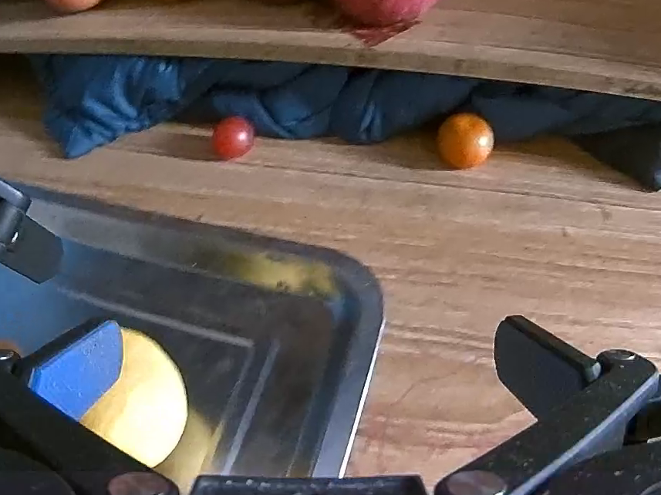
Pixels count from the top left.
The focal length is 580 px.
Operator: Switching this landscape shot to portrait by rotating it 90 degrees to the left, is the small orange at (466, 139) below or above the red cherry tomato at (234, 133)?
Robot: above
Operator: Would a gripper starting at the right edge of the image have less or more risk of hitting the dark blue cloth at (98, 98) than one at the left edge?
Robot: less
Operator: When the red cherry tomato at (234, 133) is spotted before the small orange at (466, 139) during a straight side-to-side glance across the photo, toward which side, right or left, is the glance moving?
Robot: right
Operator: Could the gripper sweep through the whole left half of the photo and hit the part of the dark blue cloth at (98, 98)?
Robot: yes
